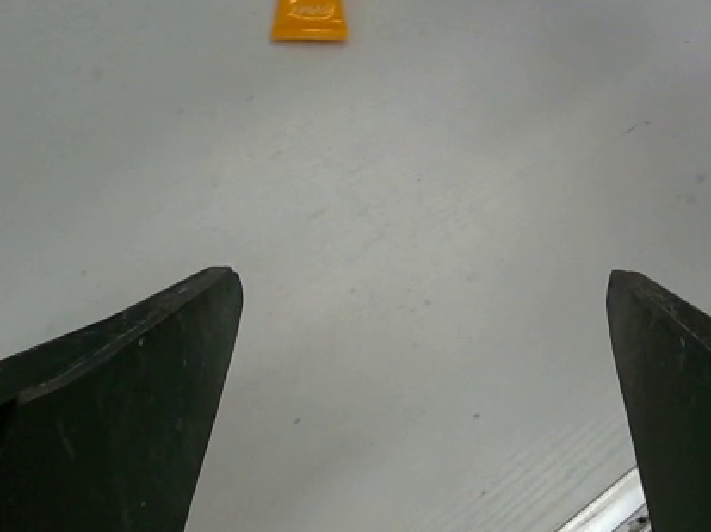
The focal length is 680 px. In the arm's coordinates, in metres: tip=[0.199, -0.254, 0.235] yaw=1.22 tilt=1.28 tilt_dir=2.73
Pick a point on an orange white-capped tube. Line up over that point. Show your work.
Orange white-capped tube: at (310, 2)
Where the gripper would land: (362, 399)
Offset right in the image ≈ -0.044 m
Offset up in the image ≈ 0.230 m
Image right, in the arm's axes = (cos(yaw), sin(yaw)) = (cos(1.22), sin(1.22)) = (0.344, 0.939)
Image up, in the arm's axes = (-sin(yaw), cos(yaw)) = (-0.939, 0.344)
Move = offset right · image right + offset up · image up = -0.044 · (0.344, 0.939) + 0.230 · (-0.939, 0.344) = (-0.231, 0.038) m
Goal = tip + move = (0.199, -0.254) + (-0.231, 0.038) = (-0.032, -0.216) m
Distance to move = √((-0.231)² + 0.038²) = 0.234 m
Lined up to begin with (within 0.02 m)? 0.234 ≥ 0.02, so no
